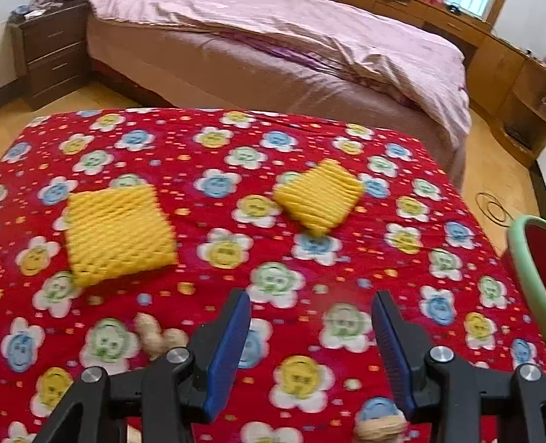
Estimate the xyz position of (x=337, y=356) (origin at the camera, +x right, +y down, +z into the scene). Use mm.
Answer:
(40, 88, 184)

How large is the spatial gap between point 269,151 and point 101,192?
0.179 m

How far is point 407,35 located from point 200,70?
1.177m

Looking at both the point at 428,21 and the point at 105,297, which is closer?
the point at 105,297

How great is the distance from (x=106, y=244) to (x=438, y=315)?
253mm

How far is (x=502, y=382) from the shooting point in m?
0.060

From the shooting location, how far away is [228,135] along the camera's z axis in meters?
0.329

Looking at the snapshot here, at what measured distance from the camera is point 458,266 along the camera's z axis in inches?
9.86

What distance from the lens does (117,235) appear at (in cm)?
19.5

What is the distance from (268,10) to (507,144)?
2.088 metres

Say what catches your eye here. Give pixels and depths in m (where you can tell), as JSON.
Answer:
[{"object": "nightstand", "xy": [50, 51]}, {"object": "pink cover", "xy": [279, 31], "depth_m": 0.865}, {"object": "cable", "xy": [494, 207]}, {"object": "red flowered tablecloth", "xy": [205, 299], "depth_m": 0.199}]

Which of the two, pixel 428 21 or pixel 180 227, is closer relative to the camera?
pixel 180 227

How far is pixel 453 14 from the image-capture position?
6.763 ft

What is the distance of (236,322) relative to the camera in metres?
0.103

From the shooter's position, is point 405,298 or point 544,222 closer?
point 405,298

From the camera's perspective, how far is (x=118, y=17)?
3.557 ft

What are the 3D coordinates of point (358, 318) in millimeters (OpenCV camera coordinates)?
(59, 69, 206)

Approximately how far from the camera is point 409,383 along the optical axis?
2.63 inches
